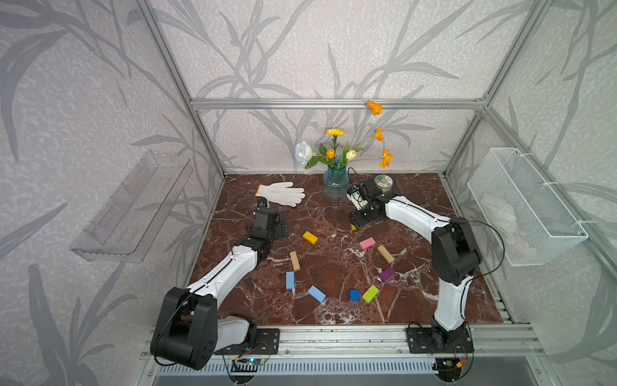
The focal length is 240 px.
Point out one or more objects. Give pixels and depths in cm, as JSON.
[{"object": "yellow rectangular block", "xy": [311, 238], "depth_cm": 98.8}, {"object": "white knit glove", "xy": [284, 193], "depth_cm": 114.6}, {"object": "lime green block", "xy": [372, 292], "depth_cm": 84.7}, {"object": "purple block", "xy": [386, 275], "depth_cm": 89.4}, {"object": "dark blue cube block", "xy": [354, 294], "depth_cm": 84.9}, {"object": "blue glass vase", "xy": [336, 182], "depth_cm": 103.3}]
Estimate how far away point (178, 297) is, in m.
0.428
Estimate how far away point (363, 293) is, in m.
0.843
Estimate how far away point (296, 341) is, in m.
0.764
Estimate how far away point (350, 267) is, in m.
0.914
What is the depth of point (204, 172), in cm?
111.8
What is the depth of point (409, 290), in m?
0.859
